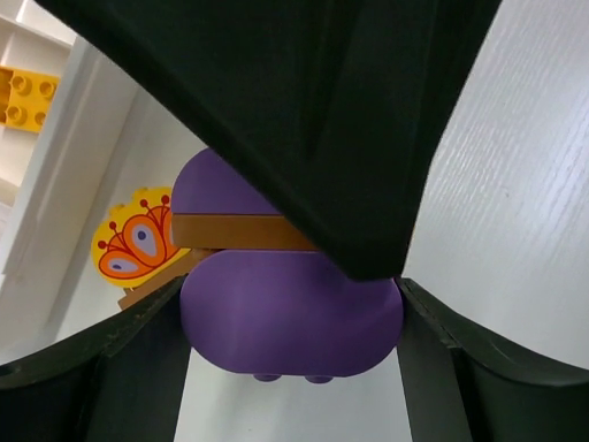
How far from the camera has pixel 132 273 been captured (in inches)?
9.20

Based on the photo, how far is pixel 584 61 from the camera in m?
0.22

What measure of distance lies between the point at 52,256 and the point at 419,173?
0.23 m

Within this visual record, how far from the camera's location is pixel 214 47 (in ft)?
0.20

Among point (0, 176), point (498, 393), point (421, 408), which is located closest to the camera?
point (498, 393)

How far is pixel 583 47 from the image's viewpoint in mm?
223

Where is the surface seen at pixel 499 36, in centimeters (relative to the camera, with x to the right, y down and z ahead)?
(10.6, -9.6, 22.9)

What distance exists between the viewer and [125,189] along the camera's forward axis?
26.6cm

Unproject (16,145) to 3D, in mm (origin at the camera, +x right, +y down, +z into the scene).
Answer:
(-164, -44, 272)

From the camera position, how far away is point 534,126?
22.8cm

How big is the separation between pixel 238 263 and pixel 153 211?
12.4 cm

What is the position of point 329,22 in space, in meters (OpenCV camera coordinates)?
(0.005, -0.028, 0.064)

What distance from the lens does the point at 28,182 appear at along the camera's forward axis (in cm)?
20.7

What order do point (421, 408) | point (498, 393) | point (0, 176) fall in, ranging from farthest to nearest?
point (0, 176)
point (421, 408)
point (498, 393)

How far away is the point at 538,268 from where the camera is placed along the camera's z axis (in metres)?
0.23

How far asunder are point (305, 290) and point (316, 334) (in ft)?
0.04

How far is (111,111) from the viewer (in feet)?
0.79

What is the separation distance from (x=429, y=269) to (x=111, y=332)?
0.593 ft

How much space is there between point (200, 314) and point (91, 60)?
0.14 meters

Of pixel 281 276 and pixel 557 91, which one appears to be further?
pixel 557 91

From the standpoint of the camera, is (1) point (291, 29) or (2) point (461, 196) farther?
(2) point (461, 196)

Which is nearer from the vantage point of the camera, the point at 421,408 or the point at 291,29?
the point at 291,29

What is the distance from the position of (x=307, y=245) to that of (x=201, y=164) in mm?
34
